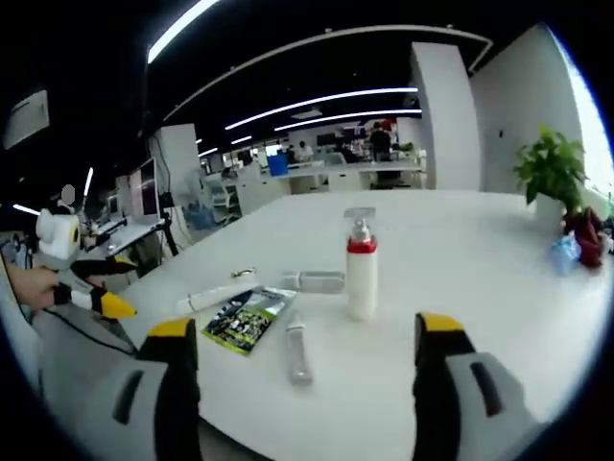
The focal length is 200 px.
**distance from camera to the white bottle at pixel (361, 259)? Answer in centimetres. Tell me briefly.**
The camera sees the white bottle at pixel (361, 259) at a depth of 23.9 cm.

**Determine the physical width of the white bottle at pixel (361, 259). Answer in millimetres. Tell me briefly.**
For the white bottle at pixel (361, 259), the width is 40 mm.

